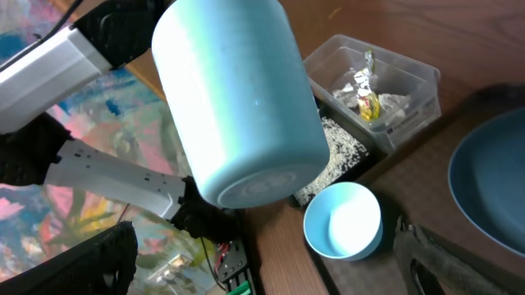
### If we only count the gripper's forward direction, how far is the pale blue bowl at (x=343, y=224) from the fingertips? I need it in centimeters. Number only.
26.7

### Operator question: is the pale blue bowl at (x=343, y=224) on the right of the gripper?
Yes.

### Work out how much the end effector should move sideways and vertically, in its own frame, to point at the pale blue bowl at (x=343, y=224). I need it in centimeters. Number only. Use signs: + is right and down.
[13.3, 22.3]

